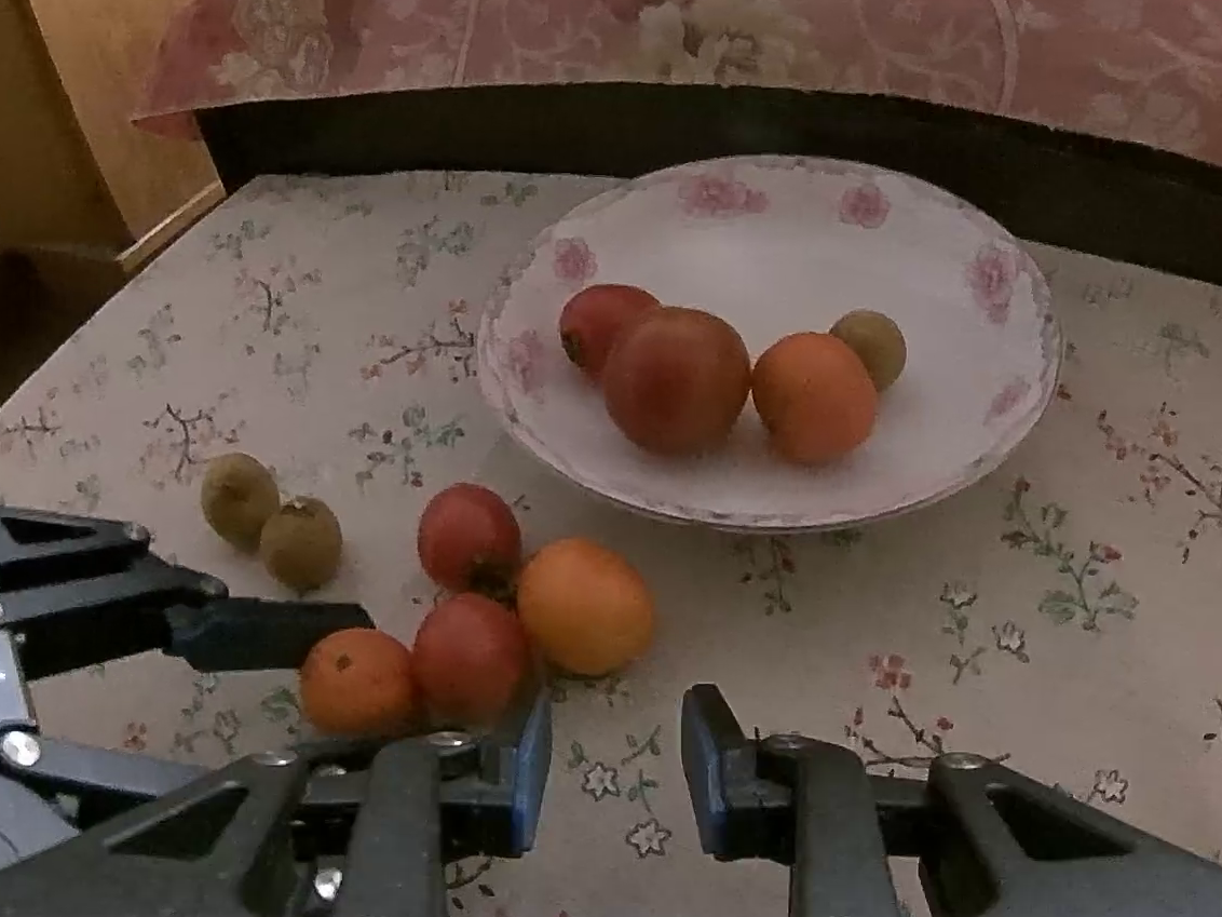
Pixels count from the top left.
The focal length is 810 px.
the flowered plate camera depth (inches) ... 11.4
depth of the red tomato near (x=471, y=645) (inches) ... 7.4
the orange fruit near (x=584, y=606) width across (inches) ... 1.4
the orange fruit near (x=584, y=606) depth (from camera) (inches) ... 7.4
